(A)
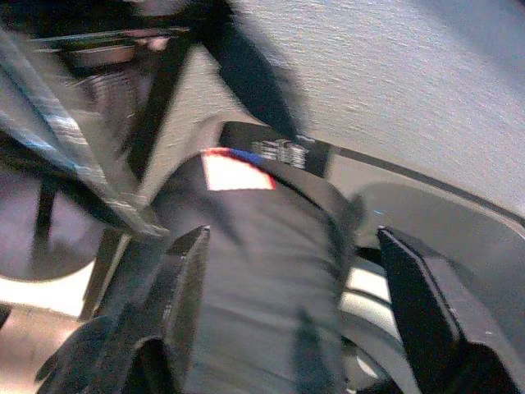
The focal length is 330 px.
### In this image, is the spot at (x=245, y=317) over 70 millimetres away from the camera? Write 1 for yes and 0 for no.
1

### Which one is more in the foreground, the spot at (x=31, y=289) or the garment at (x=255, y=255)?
The garment at (x=255, y=255)

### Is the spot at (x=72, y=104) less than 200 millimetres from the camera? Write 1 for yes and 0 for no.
1

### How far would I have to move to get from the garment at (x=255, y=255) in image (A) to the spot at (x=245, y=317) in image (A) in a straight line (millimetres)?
35 millimetres

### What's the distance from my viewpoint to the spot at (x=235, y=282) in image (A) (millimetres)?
160 millimetres

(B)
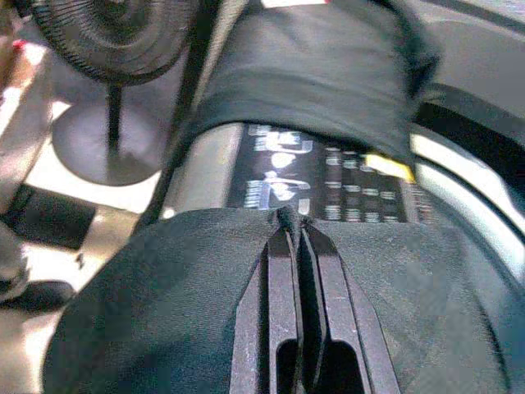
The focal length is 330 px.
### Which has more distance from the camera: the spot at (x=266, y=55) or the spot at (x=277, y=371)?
The spot at (x=266, y=55)

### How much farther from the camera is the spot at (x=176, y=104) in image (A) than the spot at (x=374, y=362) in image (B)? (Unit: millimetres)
367 millimetres

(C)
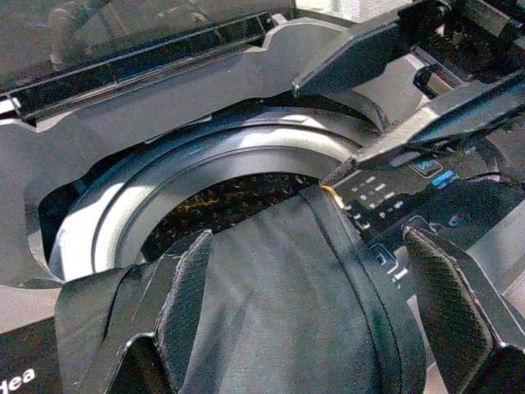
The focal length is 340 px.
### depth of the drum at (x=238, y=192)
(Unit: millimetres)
590 millimetres

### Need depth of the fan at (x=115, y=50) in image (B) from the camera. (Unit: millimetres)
645 millimetres

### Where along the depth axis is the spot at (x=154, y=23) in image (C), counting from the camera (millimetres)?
393 millimetres

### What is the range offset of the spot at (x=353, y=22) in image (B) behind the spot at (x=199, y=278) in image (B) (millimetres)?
107 millimetres

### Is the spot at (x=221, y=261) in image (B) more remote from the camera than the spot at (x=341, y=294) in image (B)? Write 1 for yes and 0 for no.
1

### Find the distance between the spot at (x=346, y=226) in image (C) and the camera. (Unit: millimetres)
192 millimetres

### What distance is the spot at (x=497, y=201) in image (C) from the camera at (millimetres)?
205 millimetres

